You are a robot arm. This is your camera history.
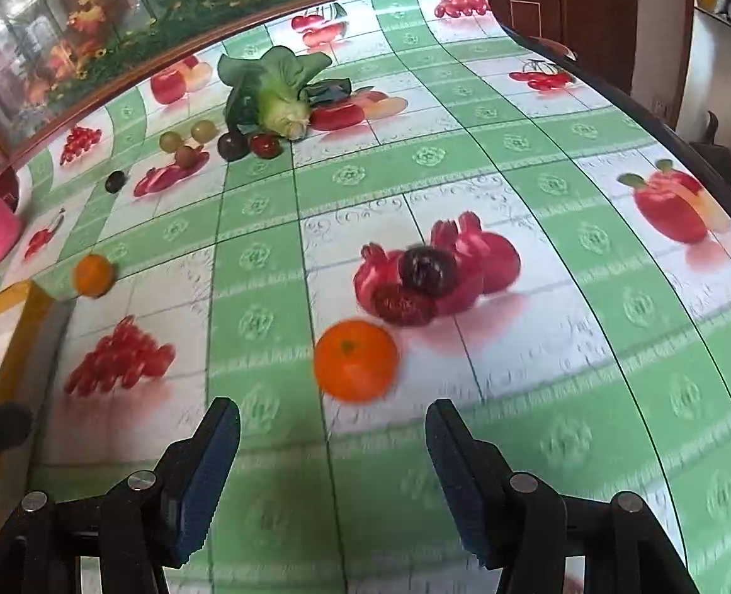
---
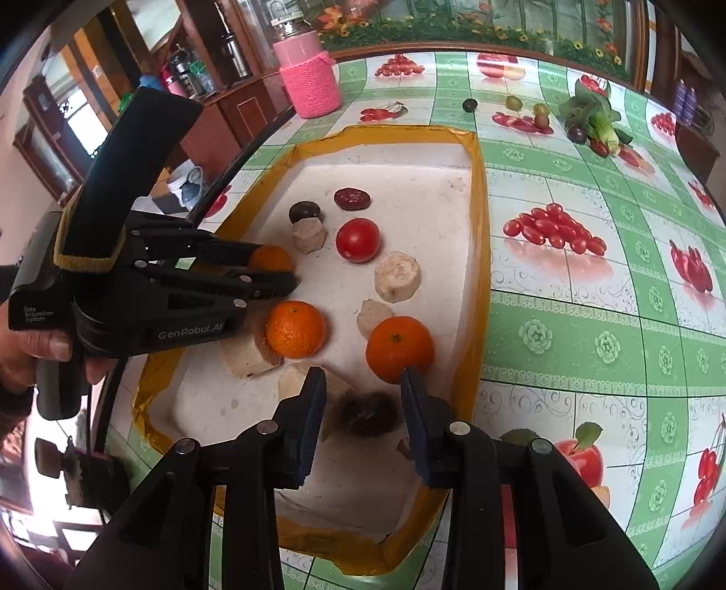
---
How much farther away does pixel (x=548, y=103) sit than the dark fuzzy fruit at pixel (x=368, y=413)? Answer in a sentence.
How much farther pixel (x=548, y=103) is than the dark fuzzy fruit at pixel (x=368, y=413) from the camera: 6.7 inches.
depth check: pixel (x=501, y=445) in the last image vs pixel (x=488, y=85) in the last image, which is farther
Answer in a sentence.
Between pixel (x=501, y=445) in the last image and pixel (x=488, y=85) in the last image, the one lying at greater depth is pixel (x=488, y=85) in the last image.
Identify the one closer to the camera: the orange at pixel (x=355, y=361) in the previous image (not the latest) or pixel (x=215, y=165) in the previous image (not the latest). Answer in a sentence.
Of pixel (x=215, y=165) in the previous image (not the latest) and the orange at pixel (x=355, y=361) in the previous image (not the latest), the one nearer the lens is the orange at pixel (x=355, y=361) in the previous image (not the latest).
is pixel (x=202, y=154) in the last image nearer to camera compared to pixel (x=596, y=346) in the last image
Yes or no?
No.
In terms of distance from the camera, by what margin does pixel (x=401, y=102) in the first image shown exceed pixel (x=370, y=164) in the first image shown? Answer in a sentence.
The front-to-back separation from pixel (x=370, y=164) in the first image shown back to pixel (x=401, y=102) in the first image shown is 2.1 inches.
